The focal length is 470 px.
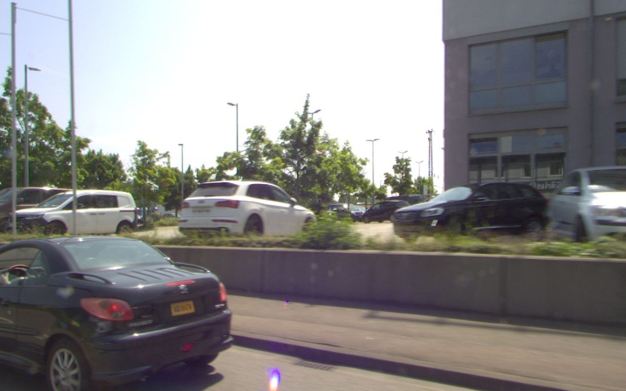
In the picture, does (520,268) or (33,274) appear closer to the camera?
(33,274)

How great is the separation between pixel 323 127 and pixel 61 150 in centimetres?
1648

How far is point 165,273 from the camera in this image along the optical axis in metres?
4.23

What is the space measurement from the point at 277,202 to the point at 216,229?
2.26 metres

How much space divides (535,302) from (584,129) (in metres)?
11.6

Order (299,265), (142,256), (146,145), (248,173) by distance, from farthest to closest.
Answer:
1. (146,145)
2. (248,173)
3. (299,265)
4. (142,256)

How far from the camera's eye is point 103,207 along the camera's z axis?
667 inches

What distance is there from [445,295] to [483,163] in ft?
65.3

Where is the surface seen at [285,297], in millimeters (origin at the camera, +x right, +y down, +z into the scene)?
(-496, 1759, 8238)

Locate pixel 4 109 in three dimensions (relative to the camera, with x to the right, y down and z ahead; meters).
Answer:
(-17.76, -4.76, 26.56)

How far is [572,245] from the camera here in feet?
23.0

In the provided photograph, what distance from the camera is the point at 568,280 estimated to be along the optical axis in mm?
6279

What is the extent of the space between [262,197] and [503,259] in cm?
638

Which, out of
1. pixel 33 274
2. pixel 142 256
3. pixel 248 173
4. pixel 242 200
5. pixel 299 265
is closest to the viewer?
pixel 142 256

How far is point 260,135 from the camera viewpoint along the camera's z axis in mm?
24539

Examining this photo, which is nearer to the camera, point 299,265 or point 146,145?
point 299,265

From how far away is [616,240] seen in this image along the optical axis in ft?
21.6

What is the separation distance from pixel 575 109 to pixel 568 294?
1171 centimetres

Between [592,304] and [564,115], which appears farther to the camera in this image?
[564,115]

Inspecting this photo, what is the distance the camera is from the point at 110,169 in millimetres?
52331

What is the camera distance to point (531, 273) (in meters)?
6.51

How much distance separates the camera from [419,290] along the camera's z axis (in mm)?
7204

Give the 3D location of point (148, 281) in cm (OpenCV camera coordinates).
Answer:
(-136, 68, 378)
